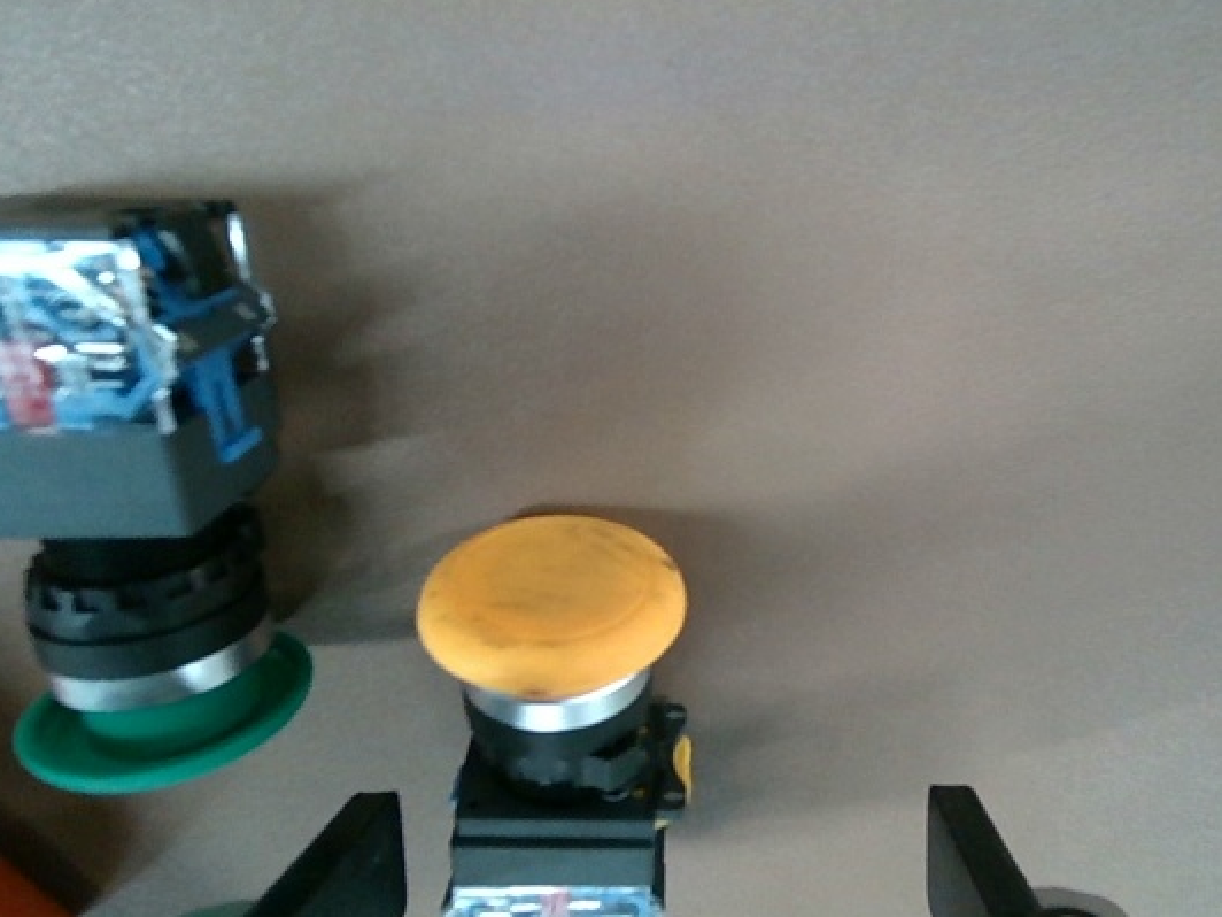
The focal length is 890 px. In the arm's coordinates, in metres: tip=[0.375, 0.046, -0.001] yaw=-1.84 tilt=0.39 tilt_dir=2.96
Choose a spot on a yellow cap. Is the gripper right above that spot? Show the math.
Yellow cap: pixel (552, 605)
Going straight down, the gripper lands at: (670, 808)
Error right in the image: about -0.013 m
Error up in the image: about 0.056 m
Image right, in the arm's axes = (cos(yaw), sin(yaw)) = (cos(-1.84), sin(-1.84)) = (-0.266, -0.964)
Image up, in the arm's axes = (-sin(yaw), cos(yaw)) = (0.964, -0.266)
Move = error right * image right + error up * image up = -0.013 * (-0.266, -0.964) + 0.056 * (0.964, -0.266) = (0.057, -0.002) m
Goal = tip + move = (0.375, 0.046) + (0.057, -0.002) = (0.432, 0.044) m
Length of the move = sqrt(0.057^2 + (-0.002)^2) = 0.057 m
Lined up (within 0.02 m)? 0.057 >= 0.02, so no
